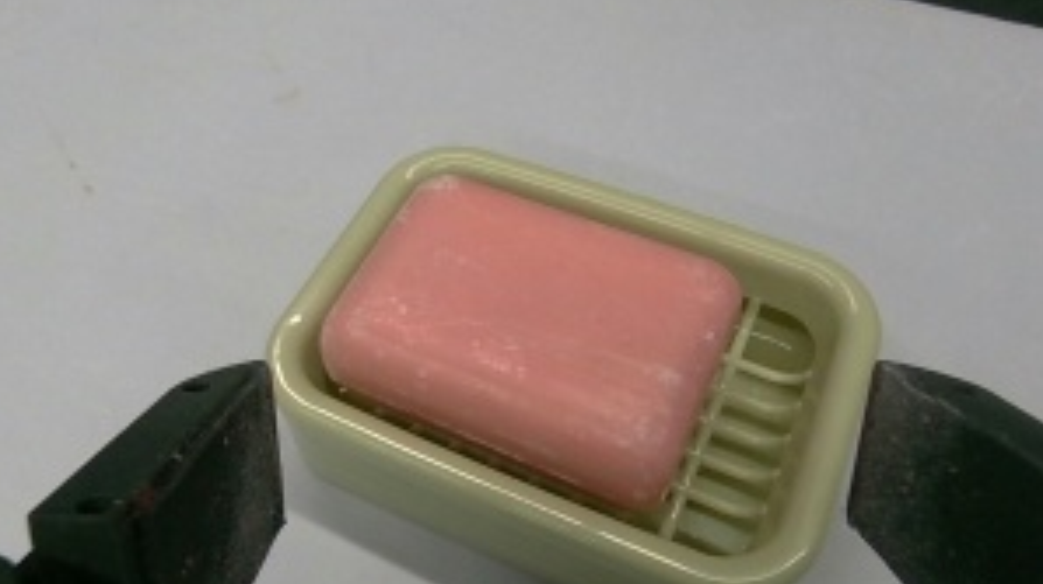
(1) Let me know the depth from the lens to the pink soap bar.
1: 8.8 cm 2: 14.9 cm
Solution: 2
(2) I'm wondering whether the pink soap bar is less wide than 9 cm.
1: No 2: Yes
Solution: 2
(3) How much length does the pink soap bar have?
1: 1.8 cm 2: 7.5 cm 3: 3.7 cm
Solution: 2
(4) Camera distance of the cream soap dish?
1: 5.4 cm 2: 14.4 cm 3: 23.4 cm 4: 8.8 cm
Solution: 2
